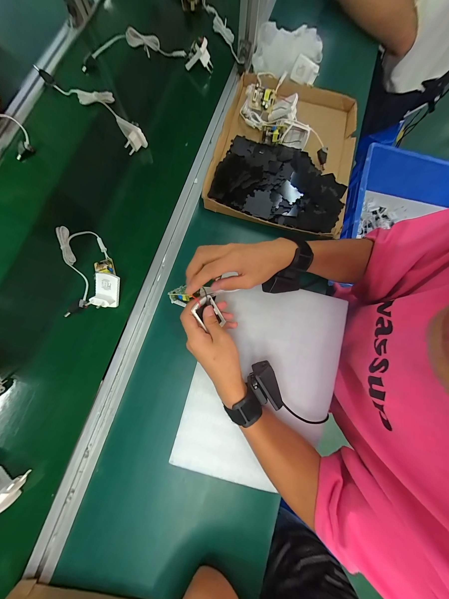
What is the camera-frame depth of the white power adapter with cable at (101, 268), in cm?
34.9
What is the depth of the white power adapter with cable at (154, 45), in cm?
45.5
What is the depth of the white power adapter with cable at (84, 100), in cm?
42.5
